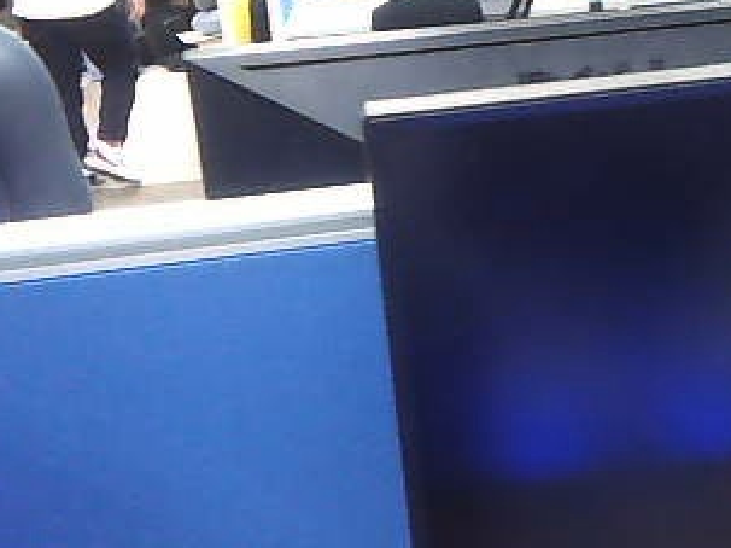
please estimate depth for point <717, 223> roughly 460 mm
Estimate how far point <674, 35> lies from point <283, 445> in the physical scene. roughly 450 mm
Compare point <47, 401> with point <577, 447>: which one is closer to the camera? point <577, 447>
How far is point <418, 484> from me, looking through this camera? roughly 507 mm
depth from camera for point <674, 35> roughly 849 mm
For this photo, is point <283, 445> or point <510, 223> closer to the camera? point <510, 223>
